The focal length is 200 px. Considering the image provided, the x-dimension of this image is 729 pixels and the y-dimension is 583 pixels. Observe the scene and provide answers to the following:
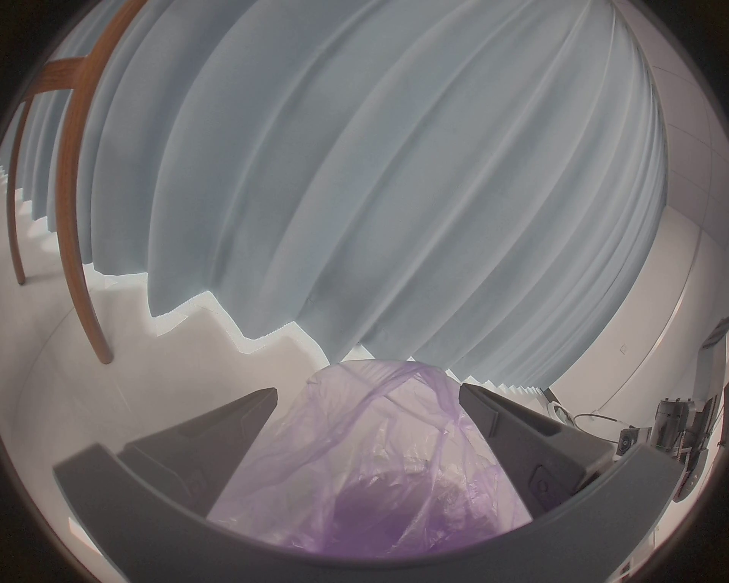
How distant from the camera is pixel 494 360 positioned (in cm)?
71.9

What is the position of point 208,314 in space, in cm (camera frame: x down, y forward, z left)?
(4.9, 36.2, 34.4)

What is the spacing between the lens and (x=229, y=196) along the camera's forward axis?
0.906ft

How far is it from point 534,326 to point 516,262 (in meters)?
0.412

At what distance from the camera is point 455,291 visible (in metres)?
0.416

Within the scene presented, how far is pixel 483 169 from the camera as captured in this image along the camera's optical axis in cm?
26.0

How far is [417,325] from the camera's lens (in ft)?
1.529

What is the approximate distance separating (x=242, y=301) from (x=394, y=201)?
346 millimetres

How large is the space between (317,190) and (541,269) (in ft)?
1.917

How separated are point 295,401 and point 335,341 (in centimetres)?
15.6

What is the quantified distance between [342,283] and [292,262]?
0.372 ft

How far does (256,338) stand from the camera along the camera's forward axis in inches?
15.29

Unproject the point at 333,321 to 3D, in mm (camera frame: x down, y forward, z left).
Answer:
(66, 433, 67)

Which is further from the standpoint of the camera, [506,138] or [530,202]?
[530,202]

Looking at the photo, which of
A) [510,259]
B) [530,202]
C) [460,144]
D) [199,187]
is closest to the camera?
[199,187]

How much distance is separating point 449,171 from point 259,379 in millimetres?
523

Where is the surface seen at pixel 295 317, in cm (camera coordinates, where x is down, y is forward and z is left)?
(6.3, 46.2, 16.7)

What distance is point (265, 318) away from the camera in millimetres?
374

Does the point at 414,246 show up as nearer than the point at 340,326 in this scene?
Yes

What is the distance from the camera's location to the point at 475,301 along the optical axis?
51.2 cm

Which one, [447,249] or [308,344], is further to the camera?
[308,344]

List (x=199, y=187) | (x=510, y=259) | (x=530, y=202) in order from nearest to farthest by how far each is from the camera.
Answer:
(x=199, y=187), (x=530, y=202), (x=510, y=259)

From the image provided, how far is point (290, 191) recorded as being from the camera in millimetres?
270
